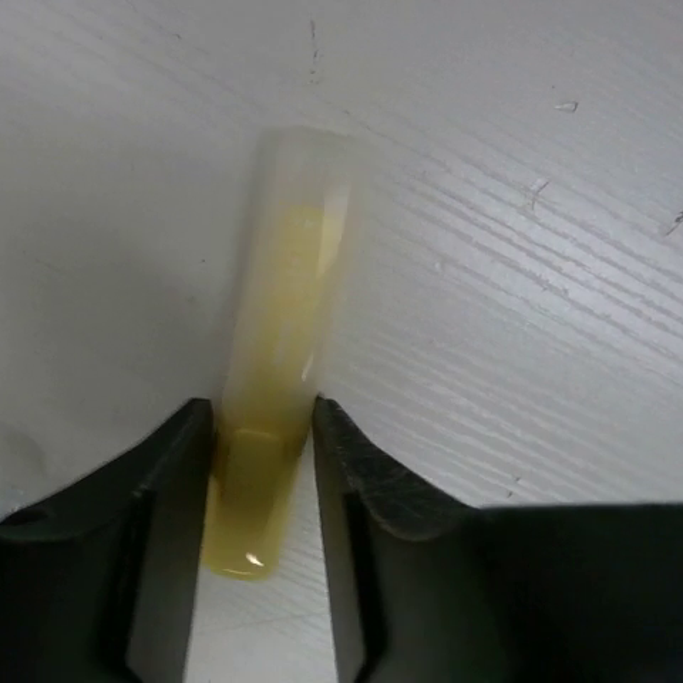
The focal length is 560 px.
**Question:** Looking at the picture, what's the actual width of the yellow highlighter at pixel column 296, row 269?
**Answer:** ~0.023 m.

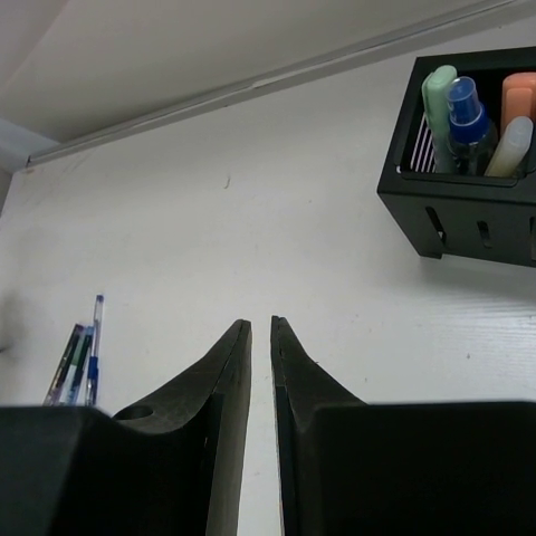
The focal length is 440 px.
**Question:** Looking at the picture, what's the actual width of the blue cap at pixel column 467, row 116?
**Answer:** ~0.020 m.

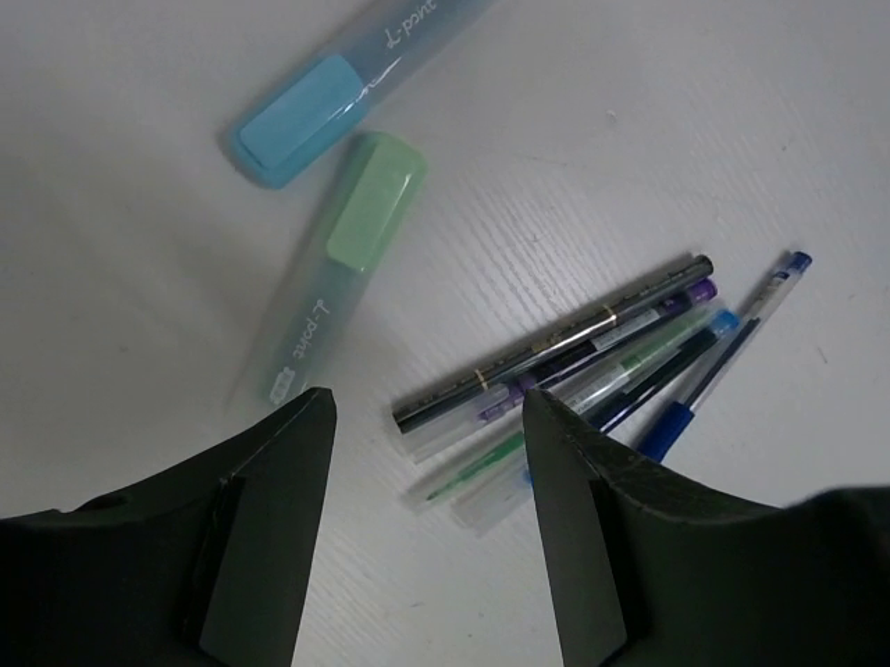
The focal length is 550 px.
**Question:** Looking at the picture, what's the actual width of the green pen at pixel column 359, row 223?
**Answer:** ~0.024 m.

